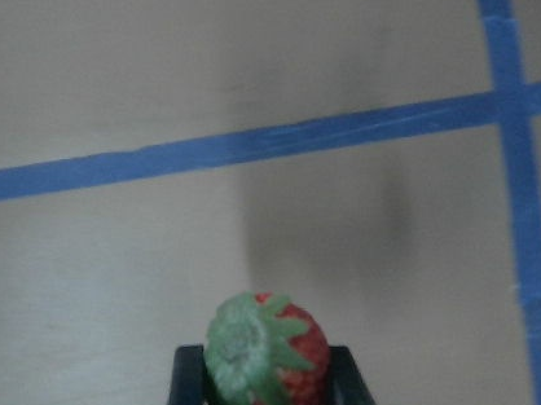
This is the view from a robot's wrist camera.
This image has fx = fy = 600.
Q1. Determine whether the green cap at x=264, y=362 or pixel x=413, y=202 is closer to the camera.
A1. green cap at x=264, y=362

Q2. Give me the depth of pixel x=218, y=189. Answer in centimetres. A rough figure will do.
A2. 19

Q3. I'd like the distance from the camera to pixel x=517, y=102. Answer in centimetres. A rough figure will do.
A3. 19

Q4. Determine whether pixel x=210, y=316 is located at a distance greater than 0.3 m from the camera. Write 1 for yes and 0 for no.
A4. 0

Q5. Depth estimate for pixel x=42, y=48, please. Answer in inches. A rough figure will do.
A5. 7

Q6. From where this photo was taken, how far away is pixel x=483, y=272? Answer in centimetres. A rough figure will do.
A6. 20

